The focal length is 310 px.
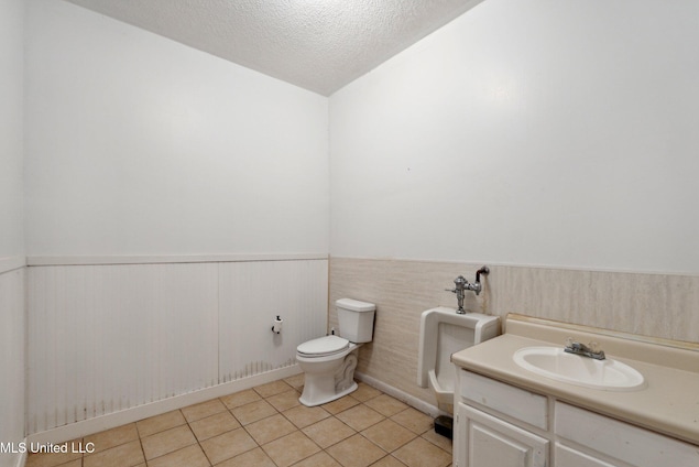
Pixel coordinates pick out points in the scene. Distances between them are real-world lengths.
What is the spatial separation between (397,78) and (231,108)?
4.39ft

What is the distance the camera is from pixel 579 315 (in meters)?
1.44

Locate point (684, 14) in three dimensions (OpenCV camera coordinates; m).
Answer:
(1.32, -0.86, 1.22)

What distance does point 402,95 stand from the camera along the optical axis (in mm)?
2331

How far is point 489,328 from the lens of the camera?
5.42 feet

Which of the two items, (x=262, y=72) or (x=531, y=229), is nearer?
(x=531, y=229)

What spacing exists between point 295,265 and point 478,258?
1589 mm

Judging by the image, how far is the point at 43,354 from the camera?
1.75 meters

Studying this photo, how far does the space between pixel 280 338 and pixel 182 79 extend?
7.12 feet

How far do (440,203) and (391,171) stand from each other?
20.8 inches

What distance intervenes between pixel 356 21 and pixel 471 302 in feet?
6.35

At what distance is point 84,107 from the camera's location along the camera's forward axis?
1899 millimetres

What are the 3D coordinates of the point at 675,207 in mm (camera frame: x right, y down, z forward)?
(1291, -102, 1222)

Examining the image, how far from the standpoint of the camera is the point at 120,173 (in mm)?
2005

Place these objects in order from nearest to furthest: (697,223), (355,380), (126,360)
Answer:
(697,223) → (126,360) → (355,380)

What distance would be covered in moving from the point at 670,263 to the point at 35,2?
3443 millimetres

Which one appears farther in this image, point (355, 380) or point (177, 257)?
point (355, 380)

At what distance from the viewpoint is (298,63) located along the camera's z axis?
251 cm

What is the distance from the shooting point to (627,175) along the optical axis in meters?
1.33

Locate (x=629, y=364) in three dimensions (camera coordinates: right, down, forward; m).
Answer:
(1.12, 0.52, 1.24)

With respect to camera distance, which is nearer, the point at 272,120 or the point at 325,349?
the point at 325,349

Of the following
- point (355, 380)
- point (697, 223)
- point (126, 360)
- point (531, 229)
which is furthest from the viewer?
point (355, 380)

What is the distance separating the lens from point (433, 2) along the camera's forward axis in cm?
187
